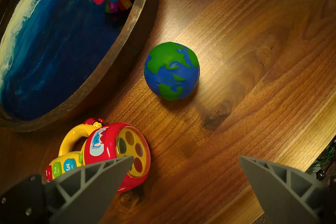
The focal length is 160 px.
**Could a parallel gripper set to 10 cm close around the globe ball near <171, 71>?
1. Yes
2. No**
1

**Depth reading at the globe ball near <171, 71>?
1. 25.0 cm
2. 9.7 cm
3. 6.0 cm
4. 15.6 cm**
4

